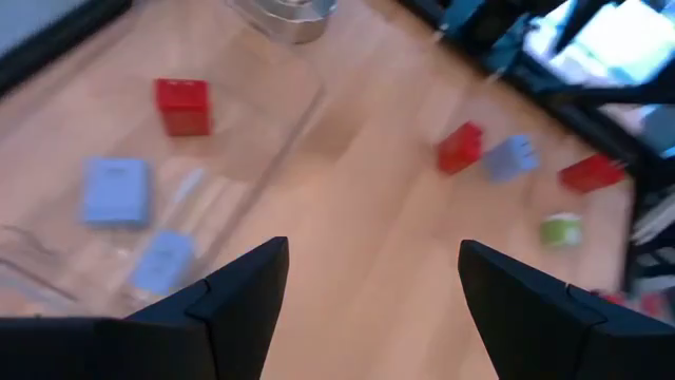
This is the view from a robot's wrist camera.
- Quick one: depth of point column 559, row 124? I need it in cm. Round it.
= 55
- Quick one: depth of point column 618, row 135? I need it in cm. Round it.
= 56
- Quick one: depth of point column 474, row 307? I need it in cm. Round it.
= 10
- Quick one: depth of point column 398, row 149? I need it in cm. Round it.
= 43
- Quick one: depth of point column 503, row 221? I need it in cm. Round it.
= 45
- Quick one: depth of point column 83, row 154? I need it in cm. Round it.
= 32
